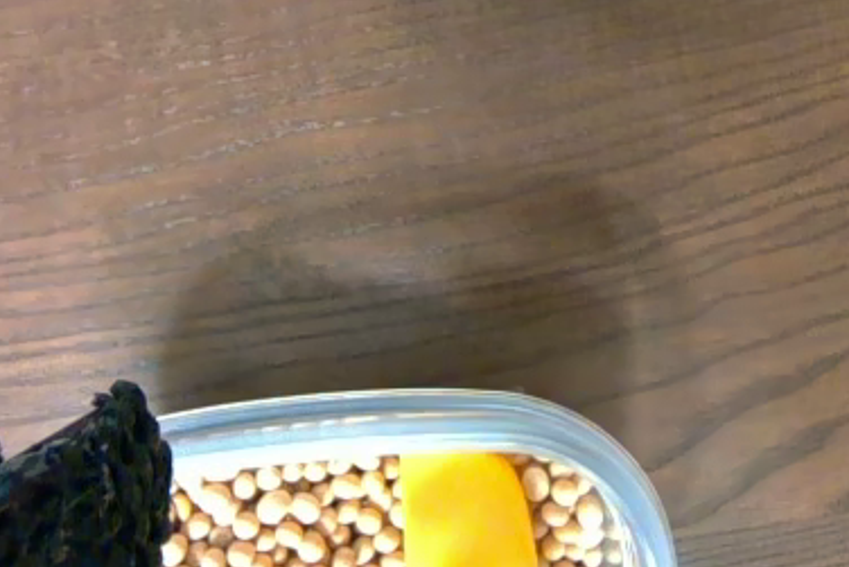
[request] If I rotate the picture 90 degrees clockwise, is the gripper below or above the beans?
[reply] Below
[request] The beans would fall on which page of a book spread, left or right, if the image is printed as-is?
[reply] Left
